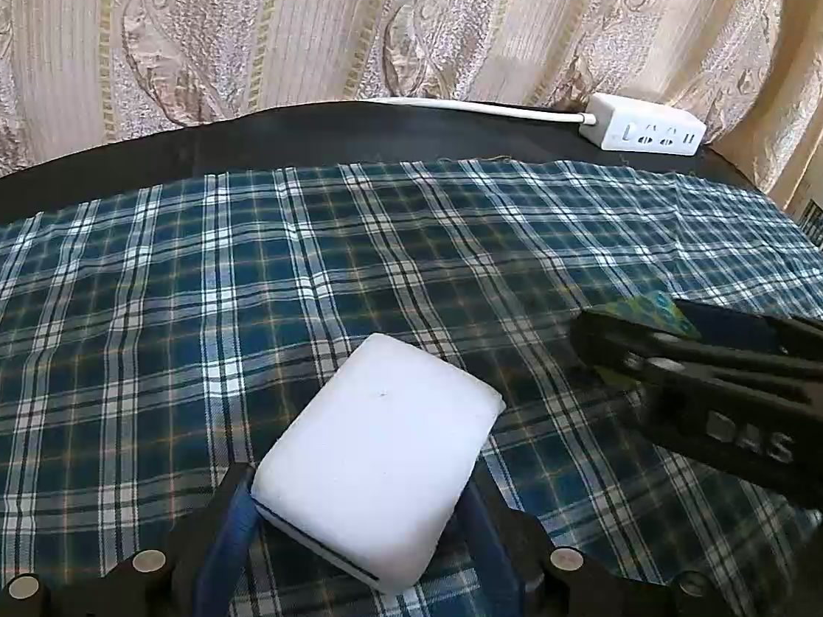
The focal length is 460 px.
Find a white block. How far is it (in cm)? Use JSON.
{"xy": [363, 479], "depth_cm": 10.2}
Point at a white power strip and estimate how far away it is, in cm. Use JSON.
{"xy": [625, 123], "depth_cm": 30.6}
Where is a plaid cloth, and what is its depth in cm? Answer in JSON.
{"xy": [27, 396], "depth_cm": 13.8}
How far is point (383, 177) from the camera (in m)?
0.243
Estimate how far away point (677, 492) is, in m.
0.131
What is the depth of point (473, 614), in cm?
10.7
